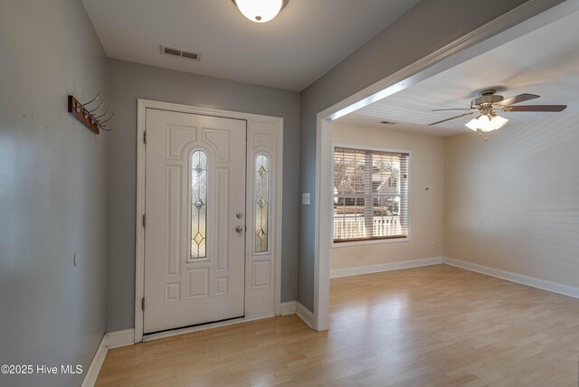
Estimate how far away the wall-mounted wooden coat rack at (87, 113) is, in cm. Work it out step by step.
Edges: (68, 112), (112, 112)
Physical size ≈ 31.2 cm
Size in pixels = 112 - 68 = 44 px
Focal length ≈ 250 px
Distance = focal length × physical size / size in pixels = 250 × 31.2 / 44 = 177.3 cm
